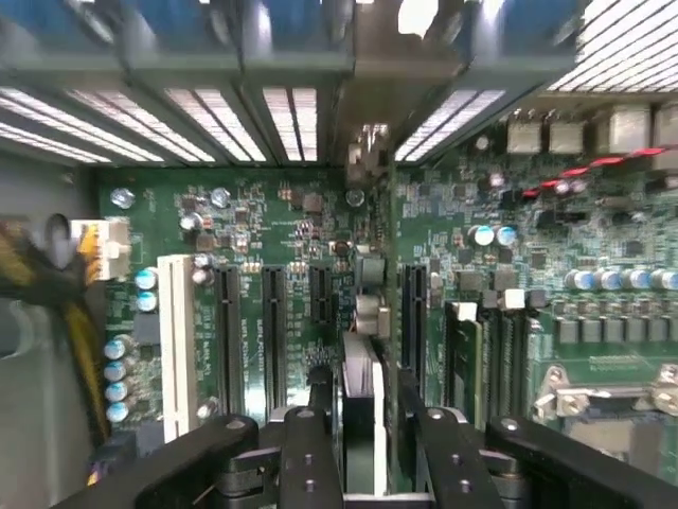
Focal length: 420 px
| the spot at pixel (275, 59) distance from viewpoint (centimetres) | 7.5 |
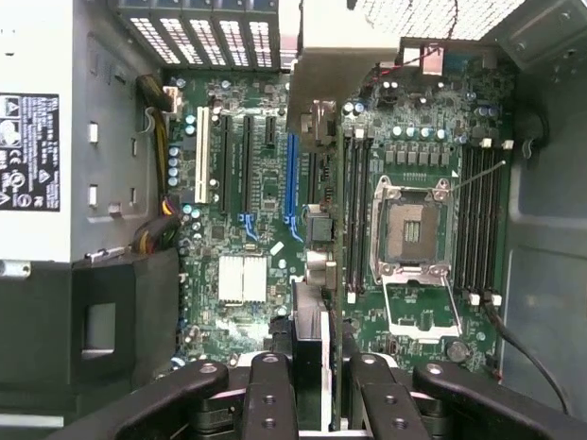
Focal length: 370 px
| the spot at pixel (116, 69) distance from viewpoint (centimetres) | 25.4 |
